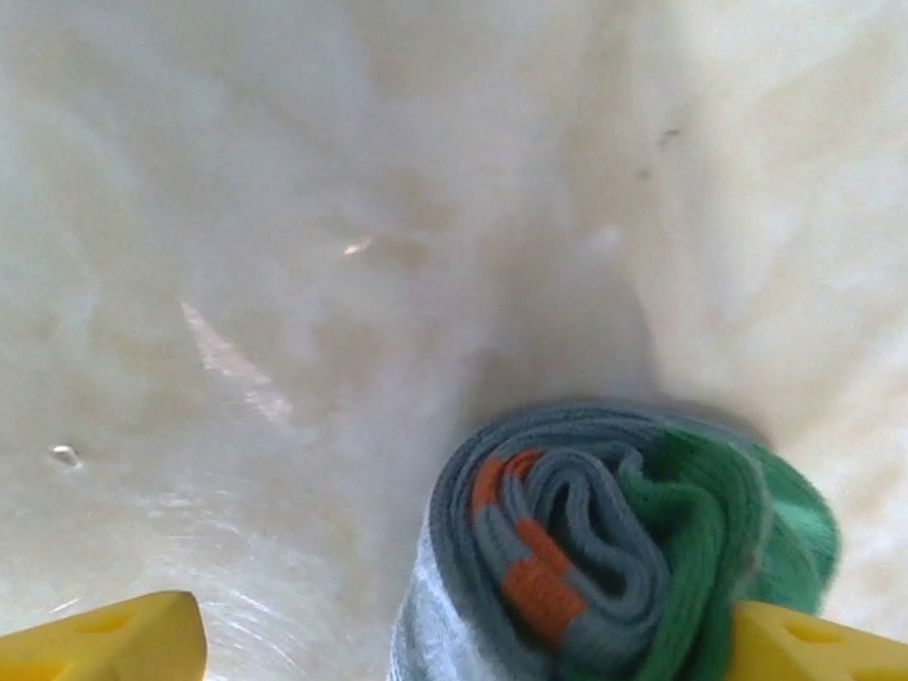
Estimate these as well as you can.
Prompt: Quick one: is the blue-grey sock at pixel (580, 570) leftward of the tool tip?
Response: No

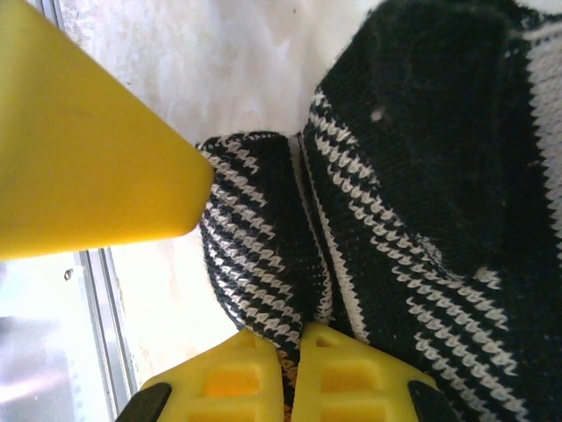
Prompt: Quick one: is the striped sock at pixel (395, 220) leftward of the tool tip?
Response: No

